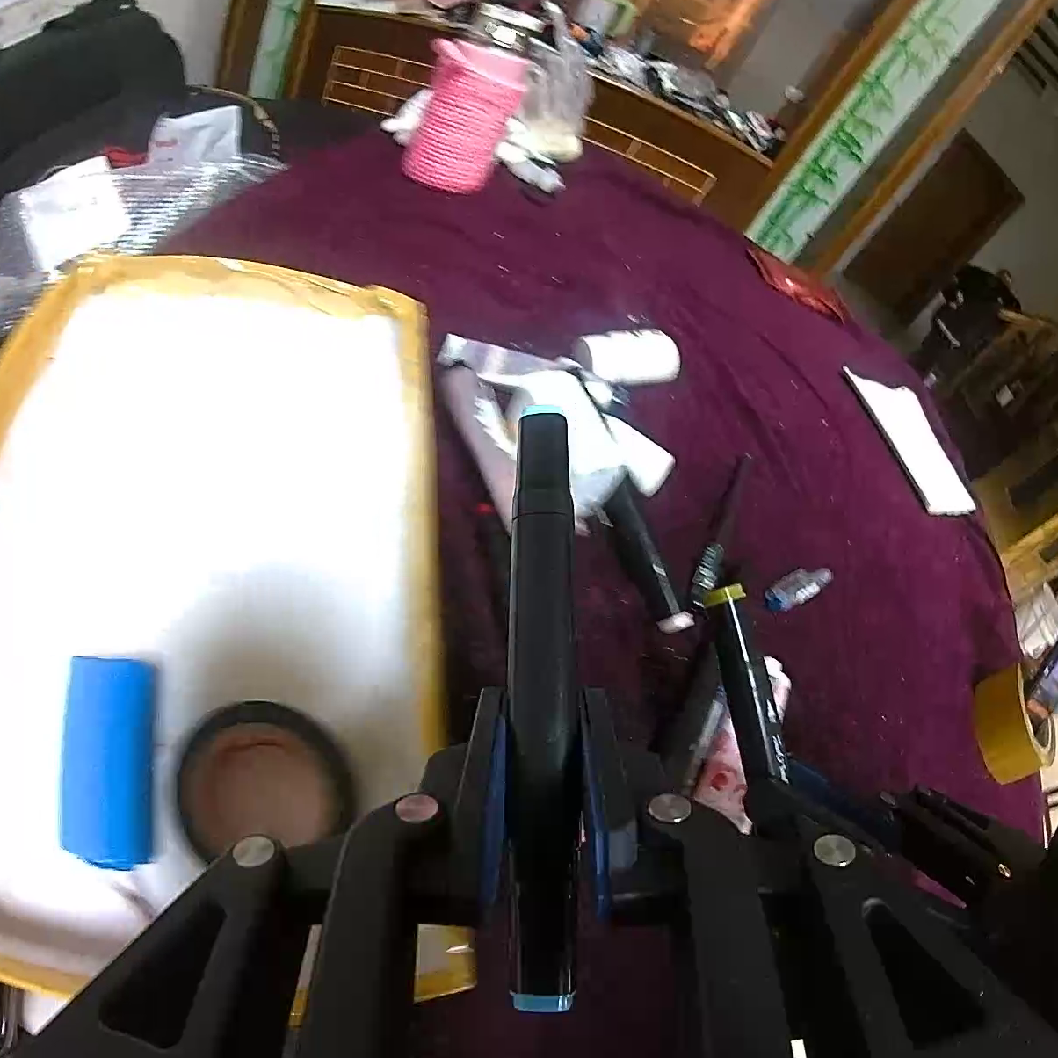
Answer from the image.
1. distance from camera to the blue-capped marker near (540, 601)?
12.8 cm
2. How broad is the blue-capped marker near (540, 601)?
1.7 cm
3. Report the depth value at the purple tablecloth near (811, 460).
39.7 cm
